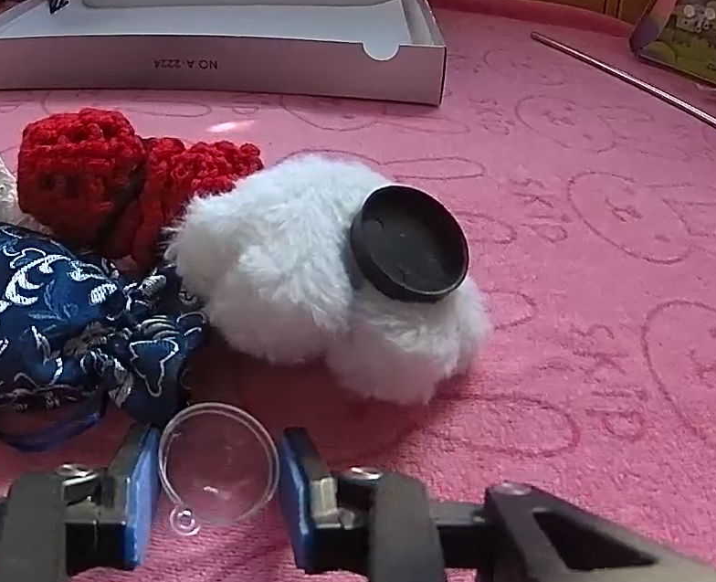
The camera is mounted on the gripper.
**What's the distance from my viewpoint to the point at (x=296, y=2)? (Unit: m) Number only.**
0.548

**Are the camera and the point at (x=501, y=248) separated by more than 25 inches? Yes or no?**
No.

